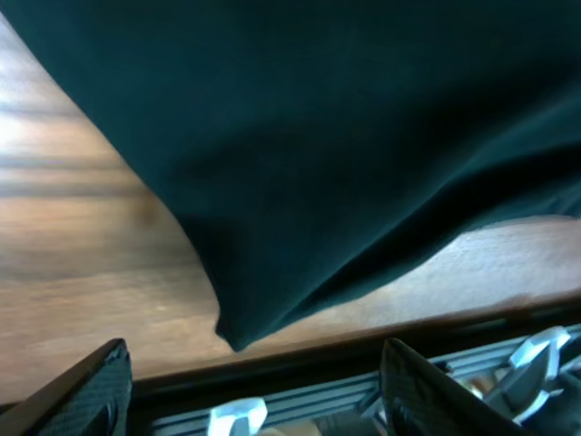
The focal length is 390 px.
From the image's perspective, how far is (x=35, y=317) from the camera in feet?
0.392

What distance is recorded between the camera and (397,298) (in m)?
0.194

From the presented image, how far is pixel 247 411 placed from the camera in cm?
18.2

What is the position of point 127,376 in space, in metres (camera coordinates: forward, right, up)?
(0.092, -0.040, -0.038)

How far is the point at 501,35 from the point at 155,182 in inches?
3.59

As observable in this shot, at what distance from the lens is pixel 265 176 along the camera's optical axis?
0.102m

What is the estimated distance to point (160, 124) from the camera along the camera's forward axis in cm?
8.4

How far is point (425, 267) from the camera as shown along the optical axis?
18.0 cm

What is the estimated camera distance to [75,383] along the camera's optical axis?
2.64 inches

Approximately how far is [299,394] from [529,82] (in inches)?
6.52

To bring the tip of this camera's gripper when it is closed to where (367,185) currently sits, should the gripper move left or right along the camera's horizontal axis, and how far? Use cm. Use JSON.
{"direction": "right", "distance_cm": 2.9}

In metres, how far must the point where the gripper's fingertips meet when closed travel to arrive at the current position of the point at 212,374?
0.104

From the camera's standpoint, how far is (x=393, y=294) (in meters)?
0.191

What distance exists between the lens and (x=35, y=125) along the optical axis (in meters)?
0.076

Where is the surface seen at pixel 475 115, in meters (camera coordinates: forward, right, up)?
(0.107, 0.048, 0.027)

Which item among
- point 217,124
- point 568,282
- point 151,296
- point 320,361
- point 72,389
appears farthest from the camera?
point 568,282

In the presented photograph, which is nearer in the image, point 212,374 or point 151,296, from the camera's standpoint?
point 151,296

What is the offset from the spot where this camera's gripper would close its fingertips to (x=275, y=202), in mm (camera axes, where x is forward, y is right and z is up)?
(11, 5, 38)

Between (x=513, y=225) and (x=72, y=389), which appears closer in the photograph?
(x=72, y=389)

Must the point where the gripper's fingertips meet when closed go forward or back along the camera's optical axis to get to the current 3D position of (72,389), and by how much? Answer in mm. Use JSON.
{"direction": "back", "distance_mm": 30}

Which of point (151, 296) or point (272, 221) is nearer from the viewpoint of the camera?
point (272, 221)

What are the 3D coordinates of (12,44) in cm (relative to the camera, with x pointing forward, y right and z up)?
(6.4, -4.8, 3.0)

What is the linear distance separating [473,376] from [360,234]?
20.6 centimetres

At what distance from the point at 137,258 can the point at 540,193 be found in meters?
0.133

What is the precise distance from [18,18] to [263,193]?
6.3cm

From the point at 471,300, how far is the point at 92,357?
0.207 meters

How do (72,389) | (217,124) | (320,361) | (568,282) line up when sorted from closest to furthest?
(72,389)
(217,124)
(320,361)
(568,282)
